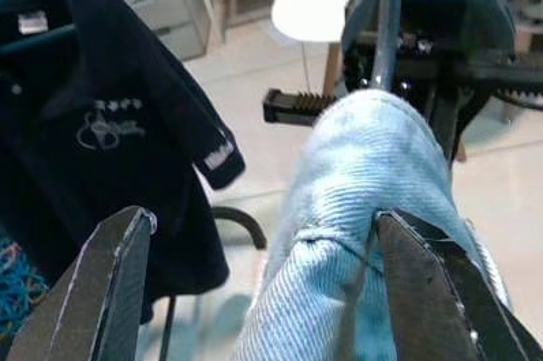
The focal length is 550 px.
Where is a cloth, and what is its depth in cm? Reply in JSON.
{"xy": [75, 128], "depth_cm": 73.4}
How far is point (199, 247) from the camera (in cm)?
90.0
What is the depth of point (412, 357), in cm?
8.6
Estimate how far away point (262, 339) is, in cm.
9.9
